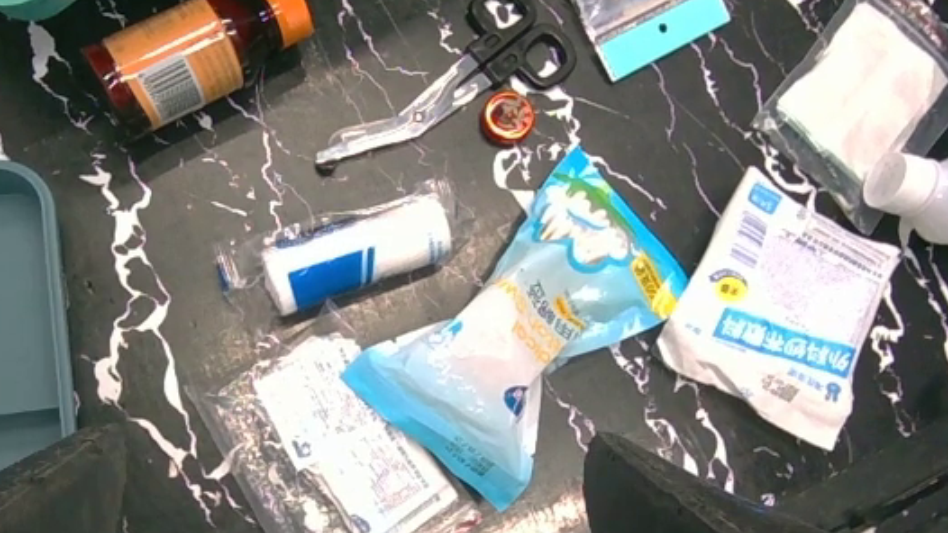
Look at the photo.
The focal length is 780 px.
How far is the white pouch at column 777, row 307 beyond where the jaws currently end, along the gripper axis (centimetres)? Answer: 17.6
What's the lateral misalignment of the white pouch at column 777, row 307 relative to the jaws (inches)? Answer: 8.0 right
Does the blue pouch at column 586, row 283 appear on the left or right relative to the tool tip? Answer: right
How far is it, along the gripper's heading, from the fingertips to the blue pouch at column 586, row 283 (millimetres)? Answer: 174
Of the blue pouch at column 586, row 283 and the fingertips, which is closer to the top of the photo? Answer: the blue pouch at column 586, row 283
